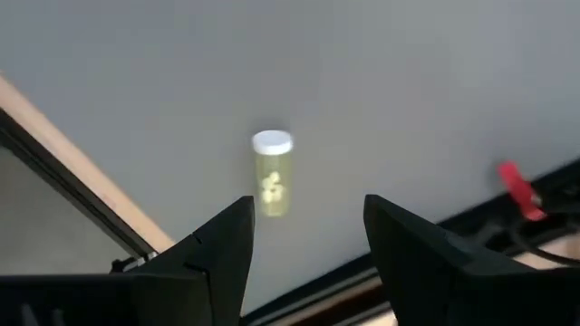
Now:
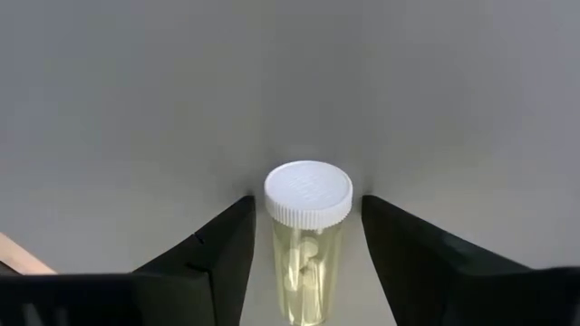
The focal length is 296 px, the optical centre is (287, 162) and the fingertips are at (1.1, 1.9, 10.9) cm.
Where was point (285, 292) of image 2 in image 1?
[264, 201]
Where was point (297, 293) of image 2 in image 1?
[270, 203]
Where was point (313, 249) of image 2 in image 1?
[277, 178]
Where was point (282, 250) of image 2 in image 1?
[261, 177]
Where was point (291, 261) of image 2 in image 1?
[265, 185]
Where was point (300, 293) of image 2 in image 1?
[271, 203]
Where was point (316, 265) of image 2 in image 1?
[279, 188]
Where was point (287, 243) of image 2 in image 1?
[263, 174]
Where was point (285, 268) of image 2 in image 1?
[262, 187]
